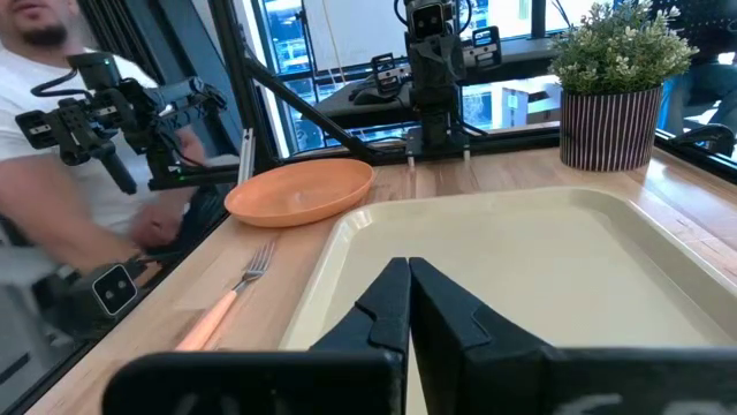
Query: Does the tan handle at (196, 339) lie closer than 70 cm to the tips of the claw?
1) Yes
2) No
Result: 1
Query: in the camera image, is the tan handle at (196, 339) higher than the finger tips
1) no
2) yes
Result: 1
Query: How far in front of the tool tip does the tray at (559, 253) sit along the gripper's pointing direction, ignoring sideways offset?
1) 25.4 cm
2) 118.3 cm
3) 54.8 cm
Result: 1
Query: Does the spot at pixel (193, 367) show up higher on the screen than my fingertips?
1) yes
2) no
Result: 2
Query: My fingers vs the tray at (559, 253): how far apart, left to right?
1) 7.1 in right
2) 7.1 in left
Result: 1
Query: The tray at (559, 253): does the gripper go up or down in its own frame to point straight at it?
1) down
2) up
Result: 1
